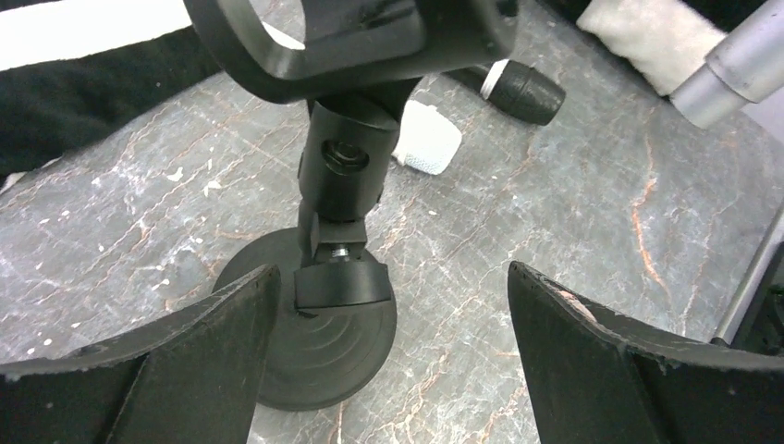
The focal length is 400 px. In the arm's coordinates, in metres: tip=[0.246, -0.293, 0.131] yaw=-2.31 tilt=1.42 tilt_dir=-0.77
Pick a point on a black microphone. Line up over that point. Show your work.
Black microphone: at (508, 82)
Spot straight below the gripper: (351, 343)
Offset right in the picture ≈ 0.122 m
Offset up in the picture ≈ 0.227 m
Picture right, in the arm's axes = (cos(yaw), sin(yaw)) = (cos(-2.31), sin(-2.31)) = (-0.674, -0.739)
Picture up, in the arm's axes = (-sin(yaw), cos(yaw)) = (0.739, -0.674)
Move = offset right * picture right + offset up * picture up = 0.122 * (-0.674, -0.739) + 0.227 * (0.739, -0.674) = (0.086, -0.243) m
Target = tip + move = (0.246, -0.293) + (0.086, -0.243) = (0.332, -0.536) m
Distance to move = sqrt(0.086^2 + (-0.243)^2) = 0.258 m
Already lined up (within 0.02 m)? 0.258 >= 0.02, so no
